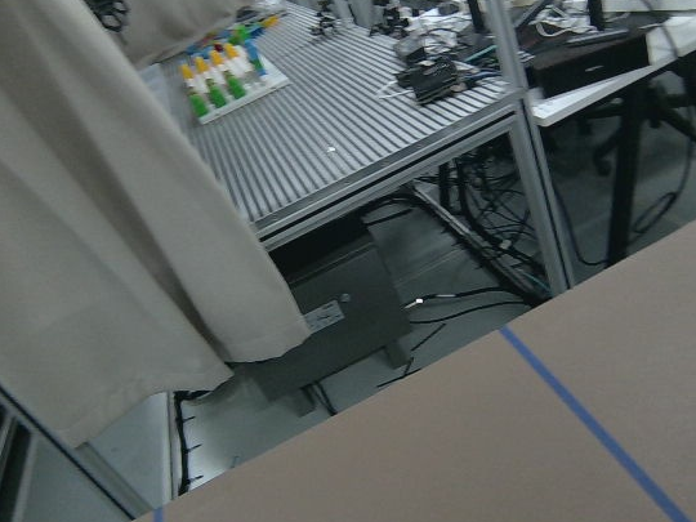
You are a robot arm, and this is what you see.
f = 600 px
nearer the camera, pixel (306, 62) or pixel (134, 316):
Pixel (134, 316).
dist pixel (134, 316) to pixel (549, 378):
0.8 m.
camera depth of pixel (619, 246):
1.5 m.
